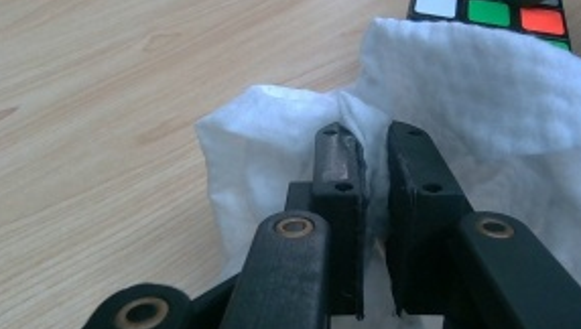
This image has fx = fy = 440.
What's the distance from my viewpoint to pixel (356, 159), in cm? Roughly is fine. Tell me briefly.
Measured from the camera, pixel (356, 159) is 9 cm away.
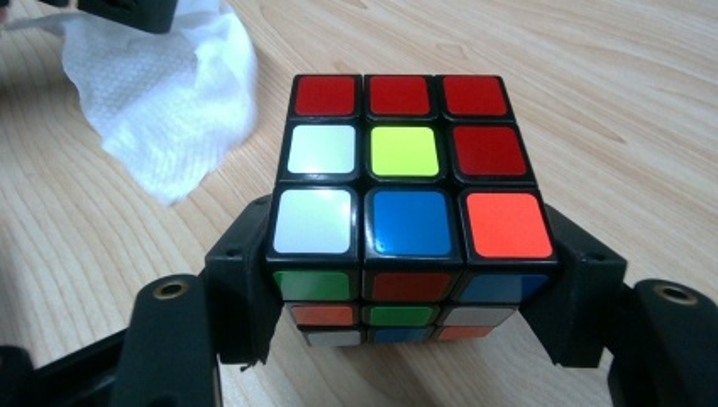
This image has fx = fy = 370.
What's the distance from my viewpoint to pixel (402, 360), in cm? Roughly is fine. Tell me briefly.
Measured from the camera, pixel (402, 360) is 12 cm away.
